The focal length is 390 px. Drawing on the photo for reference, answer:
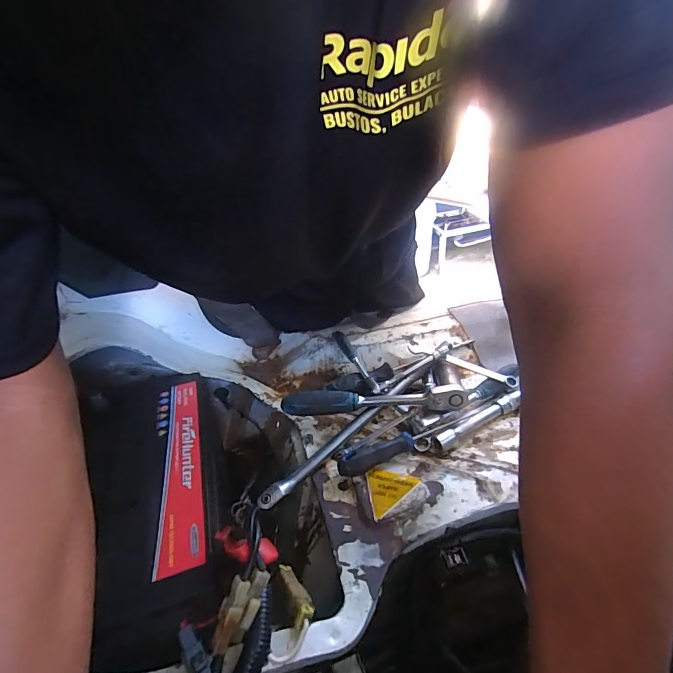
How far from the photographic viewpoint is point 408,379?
0.562 meters

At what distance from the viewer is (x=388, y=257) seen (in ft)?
1.892

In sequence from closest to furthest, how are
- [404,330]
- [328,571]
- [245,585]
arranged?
[245,585] < [328,571] < [404,330]

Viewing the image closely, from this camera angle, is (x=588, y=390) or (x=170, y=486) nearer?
(x=588, y=390)

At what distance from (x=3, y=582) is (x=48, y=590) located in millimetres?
24

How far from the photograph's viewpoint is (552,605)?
0.197 m

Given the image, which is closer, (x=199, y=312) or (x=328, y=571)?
(x=328, y=571)

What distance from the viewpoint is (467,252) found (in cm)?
249.1

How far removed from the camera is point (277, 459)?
0.567m

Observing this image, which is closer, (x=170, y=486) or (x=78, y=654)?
(x=78, y=654)

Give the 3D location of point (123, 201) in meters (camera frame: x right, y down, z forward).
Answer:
(-0.128, -0.081, 0.234)

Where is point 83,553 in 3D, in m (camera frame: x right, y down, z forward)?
(-0.158, 0.135, 0.243)

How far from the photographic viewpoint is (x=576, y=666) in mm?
193

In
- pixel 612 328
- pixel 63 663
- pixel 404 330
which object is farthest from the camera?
pixel 404 330

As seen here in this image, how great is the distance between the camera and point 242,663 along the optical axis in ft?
0.982

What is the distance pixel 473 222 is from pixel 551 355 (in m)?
2.297

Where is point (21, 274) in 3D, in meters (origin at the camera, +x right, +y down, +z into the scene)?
(-0.168, -0.033, 0.208)

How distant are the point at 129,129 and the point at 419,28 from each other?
0.168m

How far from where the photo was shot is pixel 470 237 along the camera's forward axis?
91.77 inches

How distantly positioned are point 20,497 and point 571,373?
0.973 ft

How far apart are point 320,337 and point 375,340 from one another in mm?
91

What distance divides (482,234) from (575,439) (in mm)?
2373

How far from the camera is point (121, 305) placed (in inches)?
21.18
